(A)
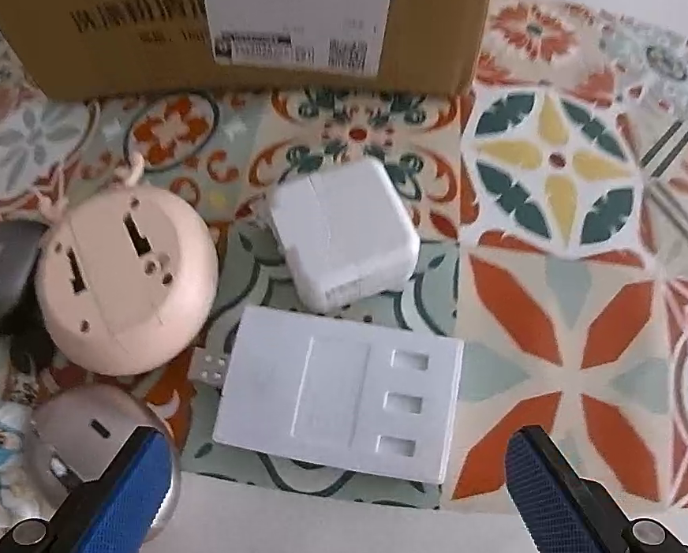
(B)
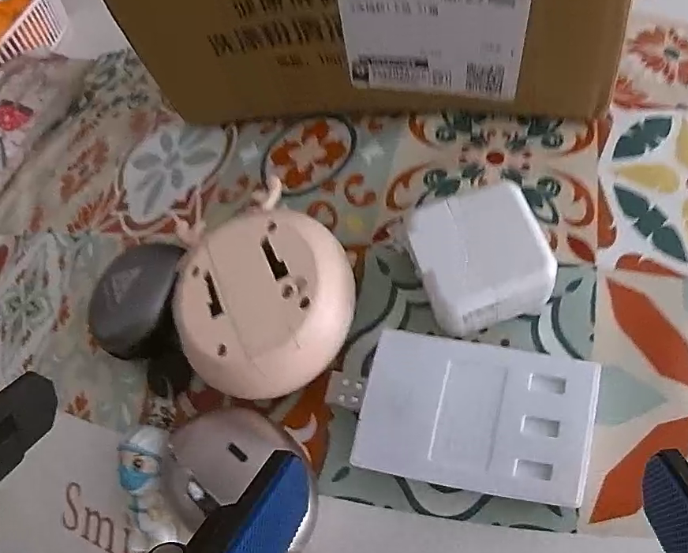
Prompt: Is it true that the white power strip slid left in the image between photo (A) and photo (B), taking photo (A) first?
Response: no

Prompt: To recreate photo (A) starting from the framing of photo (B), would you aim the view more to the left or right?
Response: right

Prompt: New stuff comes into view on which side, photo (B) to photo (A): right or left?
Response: right

